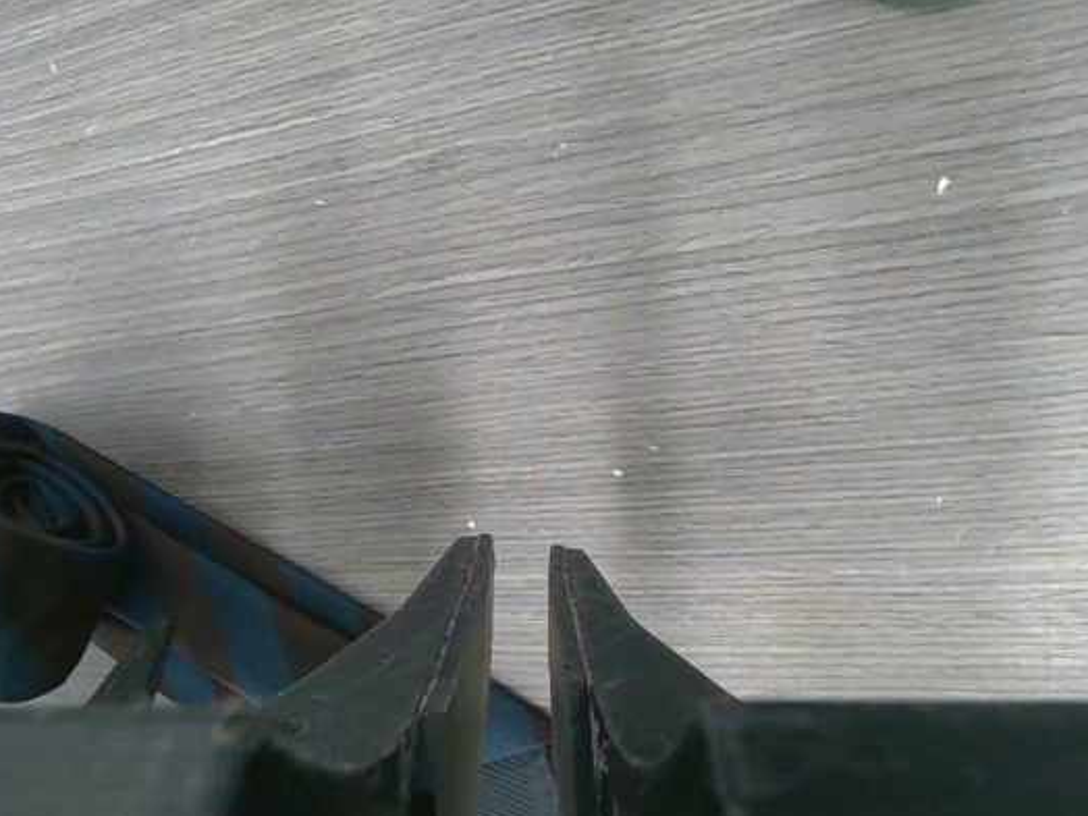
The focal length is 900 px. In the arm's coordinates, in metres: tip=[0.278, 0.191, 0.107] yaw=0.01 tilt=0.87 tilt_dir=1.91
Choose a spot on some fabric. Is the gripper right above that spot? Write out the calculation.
Fabric: at (84, 557)
Spot straight below the gripper: (649, 506)
Gap right in the image ≈ -0.152 m
Gap up in the image ≈ -0.016 m
Image right, in the arm's axes = (cos(yaw), sin(yaw)) = (cos(0.01), sin(0.01)) = (1.000, 0.010)
Image up, in the arm's axes = (-sin(yaw), cos(yaw)) = (-0.010, 1.000)
Move = gap right * image right + gap up * image up = -0.152 * (1.000, 0.010) + (-0.016) * (-0.010, 1.000) = (-0.152, -0.018) m
New position = tip + move = (0.278, 0.191) + (-0.152, -0.018) = (0.126, 0.173) m
Length of the move = sqrt((-0.152)^2 + (-0.018)^2) = 0.153 m
Lined up (within 0.02 m)? 0.153 >= 0.02, so no
